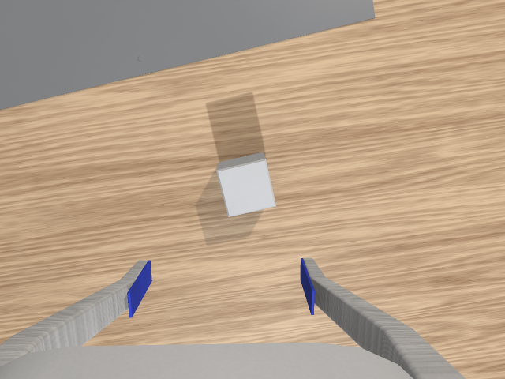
lateral gap from the jaws to the cube: Right 0.8 cm.
wrist-cam TCP alignment to the spot at pixel (x=193, y=50): Left 3.1 cm, then up 11.2 cm.
end-effector offset to the spot at pixel (x=277, y=22): Right 3.2 cm, then up 13.2 cm, then forward 14.2 cm.
TCP approach distance the cube: 10.9 cm.
lateral gap from the jaws to the spot at pixel (x=314, y=76): Right 6.2 cm.
Up/down to aim the gripper at the cube (camera frame): Up.
